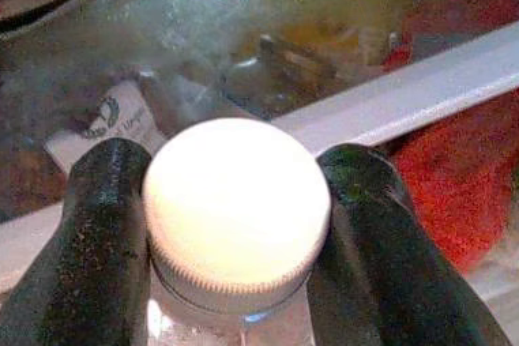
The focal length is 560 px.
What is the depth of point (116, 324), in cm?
6.1
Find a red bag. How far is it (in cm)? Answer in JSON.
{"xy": [458, 165], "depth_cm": 36.7}
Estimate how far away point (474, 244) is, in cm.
37.4
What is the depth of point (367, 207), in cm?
7.8
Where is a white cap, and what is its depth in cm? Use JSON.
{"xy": [236, 192], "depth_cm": 8.4}
